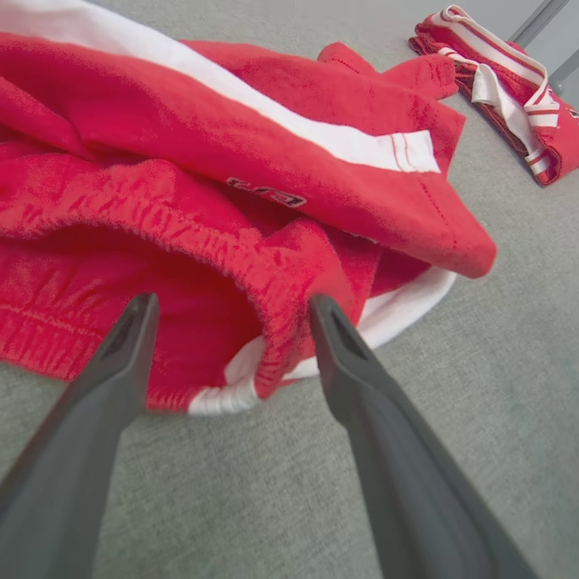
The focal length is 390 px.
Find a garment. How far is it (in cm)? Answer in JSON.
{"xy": [503, 79], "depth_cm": 33.0}
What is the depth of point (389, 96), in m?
0.179
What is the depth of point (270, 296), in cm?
10.0
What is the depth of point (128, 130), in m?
0.125
